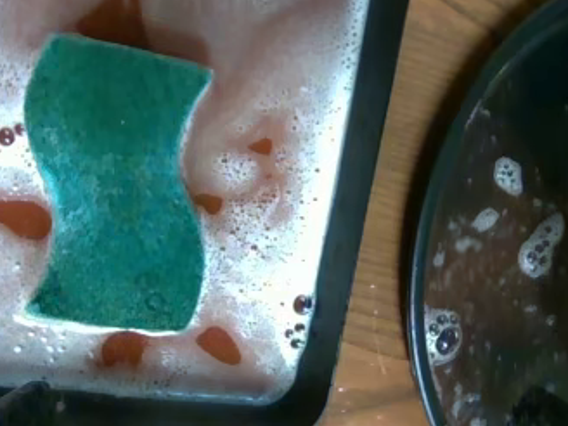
The distance from the teal sponge near (116, 187) to the black tray near (541, 163) is 0.229 metres.
Relative to the camera, the black tray near (541, 163) sits at a depth of 0.314 metres.
Of point (352, 357) and point (198, 220), the camera is closer to point (198, 220).
From the viewpoint of this photo, the teal sponge near (116, 187) is 0.230 metres away.
Point (220, 352) is at a depth of 0.265 metres.
Looking through the camera, point (243, 373) is about 0.270 metres away.
